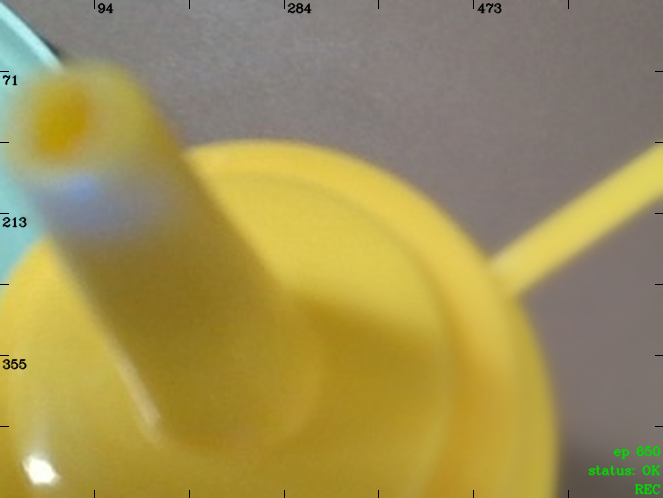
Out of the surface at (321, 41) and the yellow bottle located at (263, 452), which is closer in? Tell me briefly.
Pretty sure it's the yellow bottle located at (263, 452).
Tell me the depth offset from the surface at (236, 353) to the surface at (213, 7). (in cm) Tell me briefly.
Around 16.7 cm deeper.
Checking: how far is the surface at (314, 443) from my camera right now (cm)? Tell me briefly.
Close to 7.3 cm.
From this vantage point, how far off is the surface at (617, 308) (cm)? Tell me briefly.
About 21.8 cm.
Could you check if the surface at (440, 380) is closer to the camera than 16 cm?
Yes
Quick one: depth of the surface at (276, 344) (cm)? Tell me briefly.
Looks like 7.2 cm.
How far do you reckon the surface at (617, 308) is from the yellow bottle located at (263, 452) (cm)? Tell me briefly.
Close to 16.5 cm.
